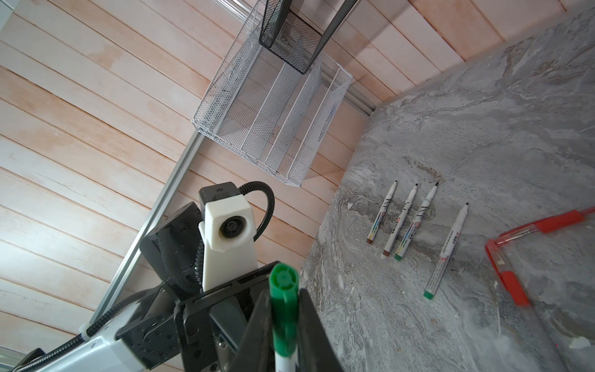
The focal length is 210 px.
Which of these is closer to the viewer: point (x=507, y=30) or point (x=104, y=278)?
(1) point (x=507, y=30)
(2) point (x=104, y=278)
Answer:
1
Straight-line distance, point (x=104, y=278) to point (x=122, y=216)?
(1) 30 cm
(2) 16 cm
(3) 9 cm
Answer:
2
I want the depth gap: how far behind point (x=199, y=305) is point (x=401, y=168)?
(1) 28 cm
(2) 50 cm
Answer:
1
Could you figure out which of point (x=122, y=216) and point (x=468, y=230) is farther away?
(1) point (x=122, y=216)
(2) point (x=468, y=230)
Answer:
1
Estimate the camera's range to point (x=275, y=45).
(1) 50 cm
(2) 83 cm
Answer:
1
